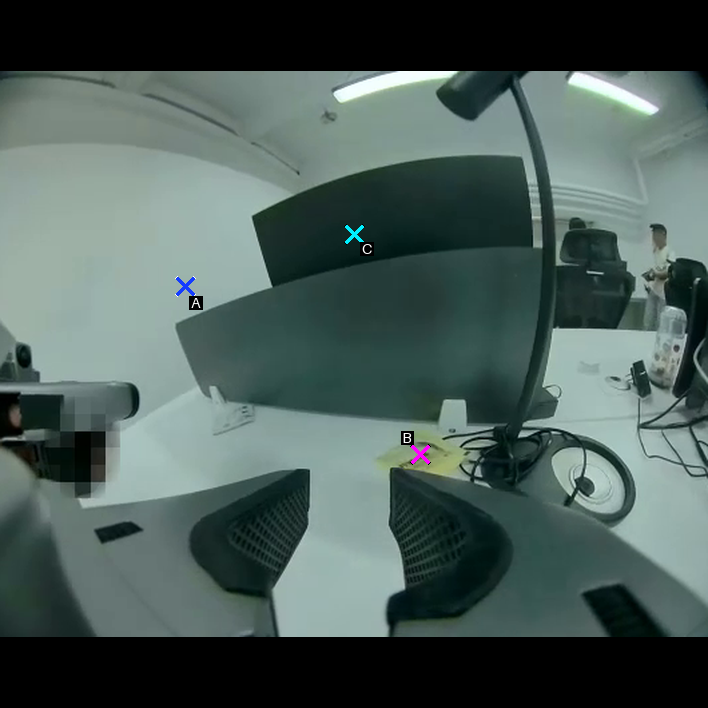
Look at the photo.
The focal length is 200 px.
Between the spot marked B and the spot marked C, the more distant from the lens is the spot marked C.
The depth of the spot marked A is 118.8 centimetres.
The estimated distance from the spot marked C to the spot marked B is 42.1 centimetres.
